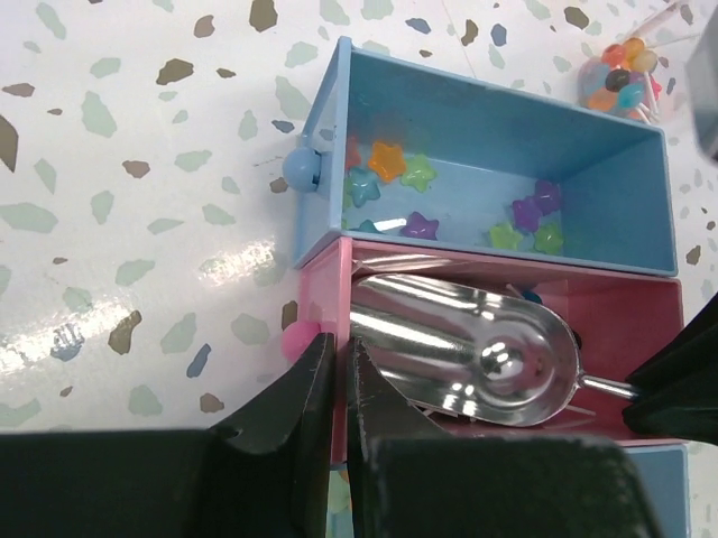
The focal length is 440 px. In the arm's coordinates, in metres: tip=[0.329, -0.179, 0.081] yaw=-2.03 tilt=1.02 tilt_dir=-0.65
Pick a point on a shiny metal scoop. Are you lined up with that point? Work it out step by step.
Shiny metal scoop: pixel (465, 350)
Spot straight below the gripper: (303, 341)
Gap right in the image ≈ 0.064 m
Gap up in the image ≈ -0.003 m
Image right, in the arm's axes = (cos(yaw), sin(yaw)) = (cos(-2.03), sin(-2.03)) = (-0.443, -0.896)
Image up, in the arm's axes = (-sin(yaw), cos(yaw)) = (0.896, -0.443)
Move = gap right * image right + gap up * image up = 0.064 * (-0.443, -0.896) + (-0.003) * (0.896, -0.443) = (-0.031, -0.056) m
Target = tip + move = (0.329, -0.179) + (-0.031, -0.056) = (0.298, -0.235) m
Length of the move = sqrt((-0.031)^2 + (-0.056)^2) = 0.064 m
Lined up (within 0.02 m)? 0.064 >= 0.02, so no
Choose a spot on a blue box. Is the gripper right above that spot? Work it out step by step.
Blue box: pixel (489, 139)
Spot straight below the gripper: (303, 341)
Gap right in the image ≈ 0.088 m
Gap up in the image ≈ 0.104 m
Image right, in the arm's axes = (cos(yaw), sin(yaw)) = (cos(-2.03), sin(-2.03)) = (-0.443, -0.896)
Image up, in the arm's axes = (-sin(yaw), cos(yaw)) = (0.896, -0.443)
Move = gap right * image right + gap up * image up = 0.088 * (-0.443, -0.896) + 0.104 * (0.896, -0.443) = (0.054, -0.125) m
Target = tip + move = (0.329, -0.179) + (0.054, -0.125) = (0.383, -0.304) m
Length of the move = sqrt(0.054^2 + (-0.125)^2) = 0.136 m
Lined up (within 0.02 m)? 0.136 >= 0.02, so no
